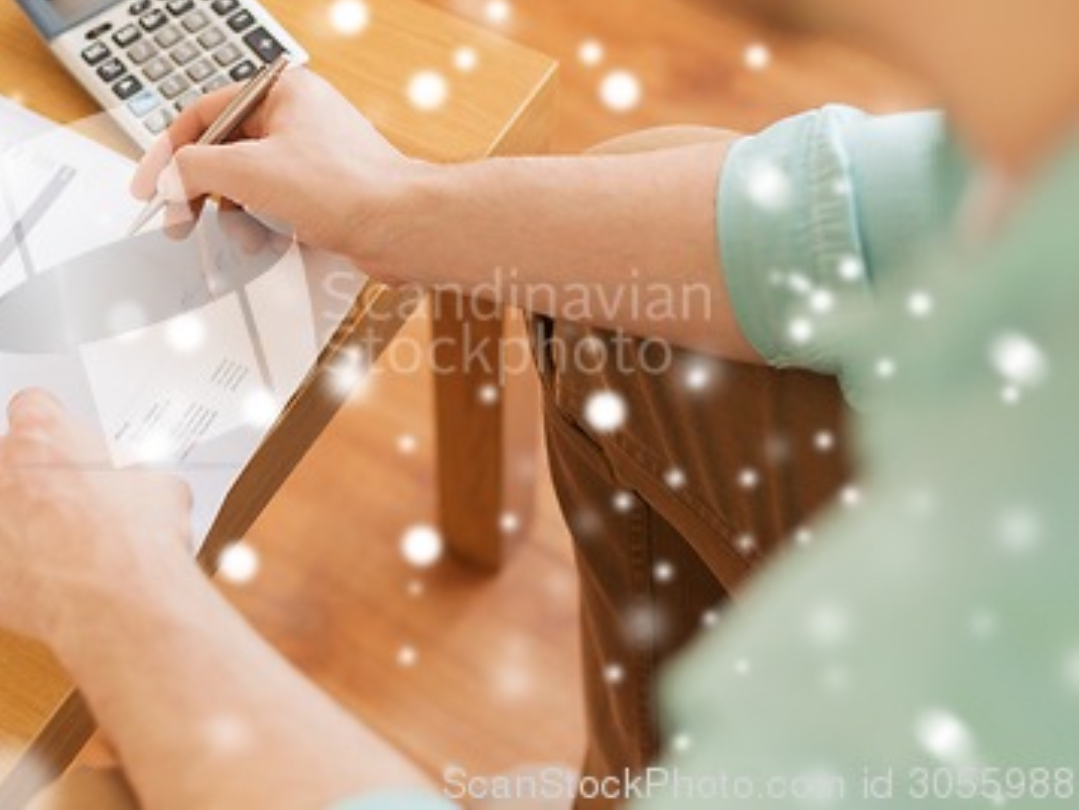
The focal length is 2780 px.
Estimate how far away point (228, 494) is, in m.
1.15
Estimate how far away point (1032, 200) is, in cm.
87.1
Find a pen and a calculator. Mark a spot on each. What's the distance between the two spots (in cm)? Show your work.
Pen: at (225, 125), depth ≈ 121.6 cm
Calculator: at (149, 19), depth ≈ 128.2 cm
Difference in the image plane ≈ 6.4 cm
Depth difference = 128.2 − 121.6 = 6.6 cm
Straight-line distance = √(difference in the image plane² + depth difference²) = √(6.4² + 6.6²) = 9.2 cm
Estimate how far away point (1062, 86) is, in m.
0.85
